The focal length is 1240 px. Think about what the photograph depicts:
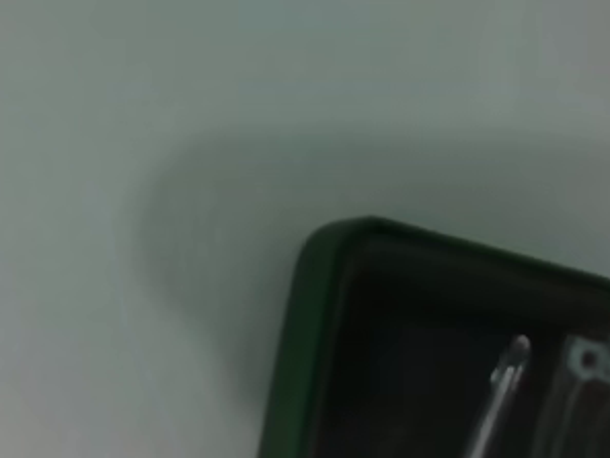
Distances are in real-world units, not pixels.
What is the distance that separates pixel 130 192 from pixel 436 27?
0.07 metres

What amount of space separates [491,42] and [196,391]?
0.09 m

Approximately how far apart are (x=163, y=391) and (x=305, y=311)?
28 millimetres

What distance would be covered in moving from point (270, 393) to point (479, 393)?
3.7cm

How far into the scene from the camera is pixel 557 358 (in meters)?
0.23

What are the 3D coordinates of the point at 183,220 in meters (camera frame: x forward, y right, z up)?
(0.214, -0.021, 0.001)

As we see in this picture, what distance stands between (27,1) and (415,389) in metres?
0.09

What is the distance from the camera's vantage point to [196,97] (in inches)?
8.52

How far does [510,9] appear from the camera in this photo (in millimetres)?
244

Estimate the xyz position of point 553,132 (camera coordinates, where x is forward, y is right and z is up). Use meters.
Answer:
(0.247, 0.049, 0.019)

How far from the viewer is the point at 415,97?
23.5cm

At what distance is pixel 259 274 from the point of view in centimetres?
21.9

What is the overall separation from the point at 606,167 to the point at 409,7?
0.173 ft

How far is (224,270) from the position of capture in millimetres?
216

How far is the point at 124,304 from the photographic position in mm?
208

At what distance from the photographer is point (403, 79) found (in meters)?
0.23

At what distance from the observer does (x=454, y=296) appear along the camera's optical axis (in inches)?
8.68

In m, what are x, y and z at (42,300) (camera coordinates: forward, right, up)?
(0.202, -0.043, -0.012)
